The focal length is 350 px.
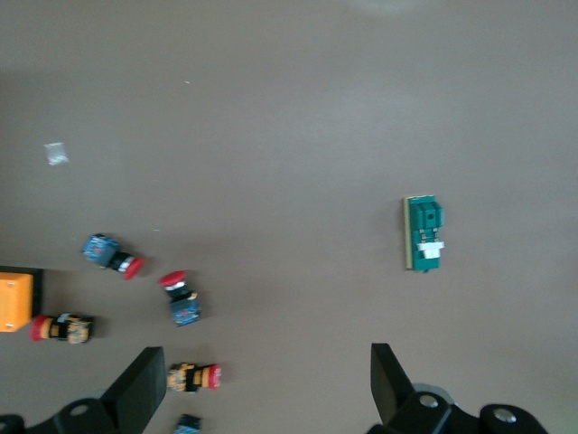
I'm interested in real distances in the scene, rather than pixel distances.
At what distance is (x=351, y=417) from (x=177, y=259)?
407mm

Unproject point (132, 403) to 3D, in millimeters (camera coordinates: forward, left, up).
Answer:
(119, 55, -63)

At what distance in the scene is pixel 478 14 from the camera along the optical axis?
55.1 centimetres

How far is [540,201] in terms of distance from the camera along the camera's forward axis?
60.4cm

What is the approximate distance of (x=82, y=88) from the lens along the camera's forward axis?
49.5 centimetres

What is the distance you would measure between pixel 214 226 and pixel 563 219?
0.604 meters

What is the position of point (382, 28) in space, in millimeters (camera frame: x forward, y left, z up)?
(535, -139, 296)

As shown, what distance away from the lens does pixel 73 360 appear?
0.539 metres

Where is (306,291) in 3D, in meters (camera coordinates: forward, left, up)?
(0.572, -0.024, -0.116)

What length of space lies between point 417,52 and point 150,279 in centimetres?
54.7

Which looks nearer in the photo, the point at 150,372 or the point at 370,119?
the point at 150,372

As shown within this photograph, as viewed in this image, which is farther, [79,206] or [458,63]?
[458,63]

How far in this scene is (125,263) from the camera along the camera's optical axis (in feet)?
1.656

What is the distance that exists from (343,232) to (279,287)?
13.6 cm

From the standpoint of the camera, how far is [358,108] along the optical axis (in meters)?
0.546

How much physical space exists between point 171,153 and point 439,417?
50.2cm

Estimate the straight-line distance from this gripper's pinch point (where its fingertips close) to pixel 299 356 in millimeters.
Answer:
452

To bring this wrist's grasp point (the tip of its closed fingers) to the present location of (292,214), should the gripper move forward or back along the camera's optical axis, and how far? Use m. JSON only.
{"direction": "forward", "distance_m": 0.390}

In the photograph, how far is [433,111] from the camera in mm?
561

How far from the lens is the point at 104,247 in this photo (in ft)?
1.646

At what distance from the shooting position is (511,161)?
0.589 meters

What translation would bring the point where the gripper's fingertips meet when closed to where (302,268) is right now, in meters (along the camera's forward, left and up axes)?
(0.402, -0.027, -0.016)

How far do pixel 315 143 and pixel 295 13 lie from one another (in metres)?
0.193

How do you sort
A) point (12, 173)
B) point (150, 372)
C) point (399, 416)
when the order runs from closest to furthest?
point (399, 416)
point (150, 372)
point (12, 173)

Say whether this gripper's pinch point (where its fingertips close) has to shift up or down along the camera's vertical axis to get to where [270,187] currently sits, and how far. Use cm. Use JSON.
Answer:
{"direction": "up", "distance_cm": 11.3}

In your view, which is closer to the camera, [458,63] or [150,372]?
[150,372]

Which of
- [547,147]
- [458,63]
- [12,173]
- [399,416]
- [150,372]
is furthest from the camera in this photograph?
[547,147]
